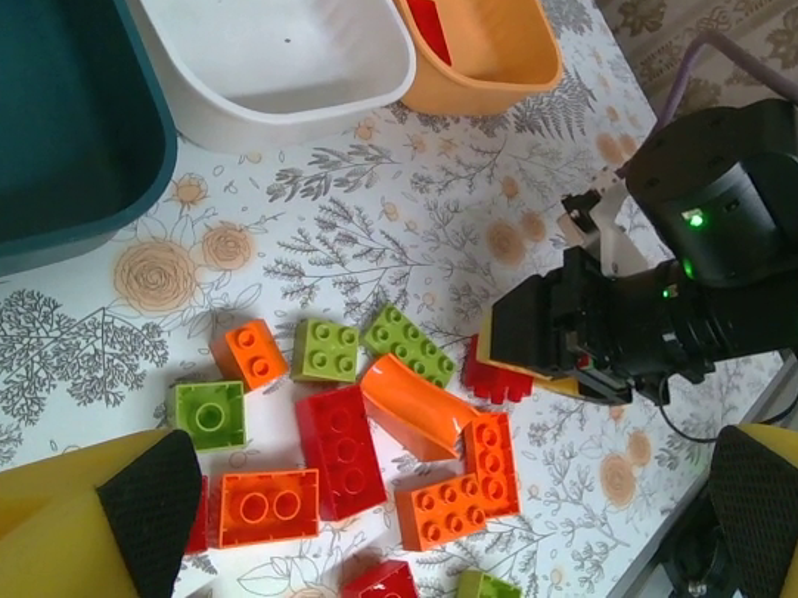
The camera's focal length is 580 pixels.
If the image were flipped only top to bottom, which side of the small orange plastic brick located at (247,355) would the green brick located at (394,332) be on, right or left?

Right.

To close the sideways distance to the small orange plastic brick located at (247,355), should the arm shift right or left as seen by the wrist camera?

Left.

